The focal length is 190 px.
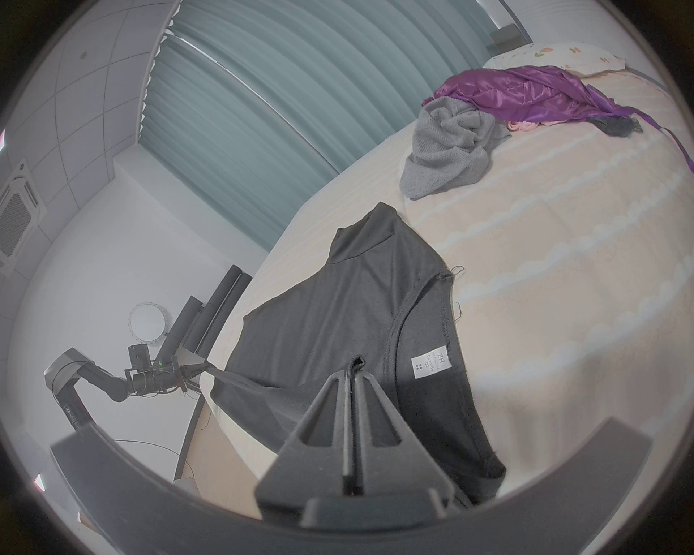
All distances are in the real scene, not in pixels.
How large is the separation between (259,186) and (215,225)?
0.900 m

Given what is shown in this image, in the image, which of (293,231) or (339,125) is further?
(339,125)

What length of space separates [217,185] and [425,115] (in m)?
2.482

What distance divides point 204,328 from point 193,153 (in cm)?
201.0

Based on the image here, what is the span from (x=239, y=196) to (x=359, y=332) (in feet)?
7.916

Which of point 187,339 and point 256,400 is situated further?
point 187,339

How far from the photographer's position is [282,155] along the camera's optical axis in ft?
4.902

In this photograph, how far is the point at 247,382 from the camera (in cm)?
31.2

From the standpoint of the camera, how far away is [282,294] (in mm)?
475

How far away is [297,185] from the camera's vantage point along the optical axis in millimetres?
1717

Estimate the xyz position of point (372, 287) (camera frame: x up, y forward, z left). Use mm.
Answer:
(-12, 246, -34)

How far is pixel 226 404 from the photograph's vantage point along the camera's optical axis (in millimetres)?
325

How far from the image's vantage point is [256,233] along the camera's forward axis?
242.7cm

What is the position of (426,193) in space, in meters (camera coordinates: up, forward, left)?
(0.141, 0.283, -0.133)

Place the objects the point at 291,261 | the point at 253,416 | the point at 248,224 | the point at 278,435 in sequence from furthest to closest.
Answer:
the point at 248,224, the point at 291,261, the point at 253,416, the point at 278,435

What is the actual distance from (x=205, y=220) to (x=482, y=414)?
9.405 ft

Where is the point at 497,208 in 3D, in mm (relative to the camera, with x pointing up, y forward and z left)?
(81, 174, -177)

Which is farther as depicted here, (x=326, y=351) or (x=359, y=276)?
(x=359, y=276)

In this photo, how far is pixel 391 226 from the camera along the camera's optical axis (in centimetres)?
28.3

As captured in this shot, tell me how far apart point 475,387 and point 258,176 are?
2.220 m

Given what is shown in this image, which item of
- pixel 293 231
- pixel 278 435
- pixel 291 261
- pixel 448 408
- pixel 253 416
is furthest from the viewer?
pixel 293 231

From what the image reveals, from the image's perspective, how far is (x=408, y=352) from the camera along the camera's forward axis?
0.520 ft

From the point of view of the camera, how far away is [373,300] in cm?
22.9
